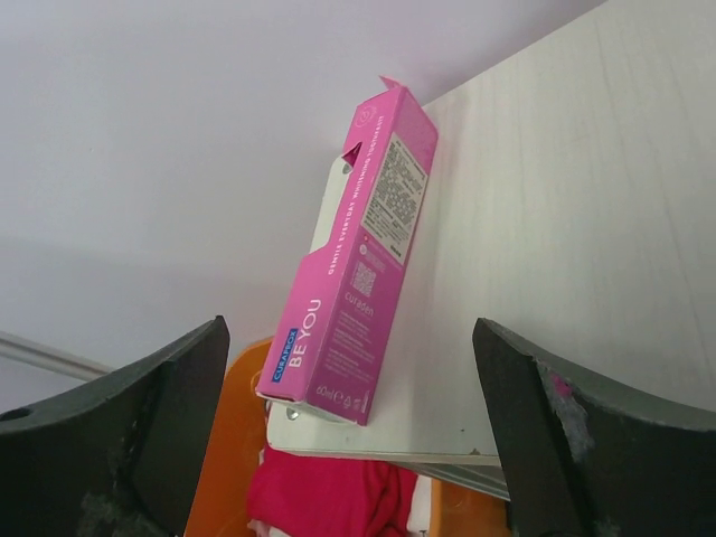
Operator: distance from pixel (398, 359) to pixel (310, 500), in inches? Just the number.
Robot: 15
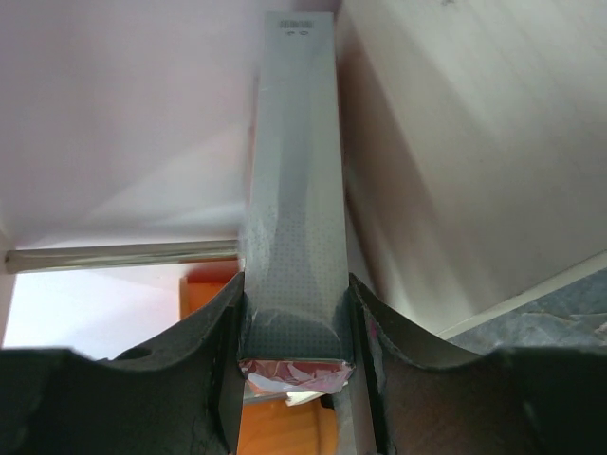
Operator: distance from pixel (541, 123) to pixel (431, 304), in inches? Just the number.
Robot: 3
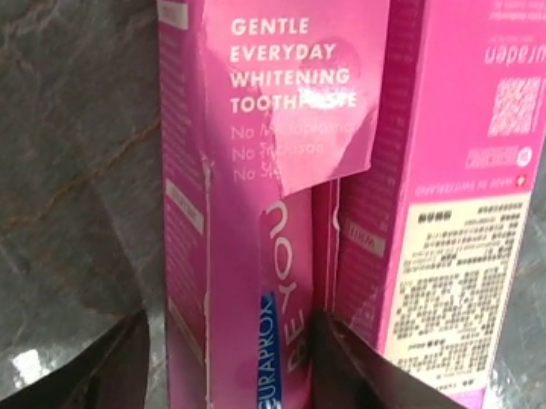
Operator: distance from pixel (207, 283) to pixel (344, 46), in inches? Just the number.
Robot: 2
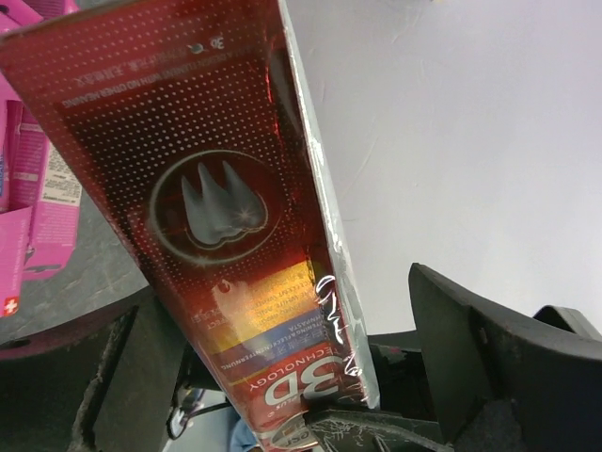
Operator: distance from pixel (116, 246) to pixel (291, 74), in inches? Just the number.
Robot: 13
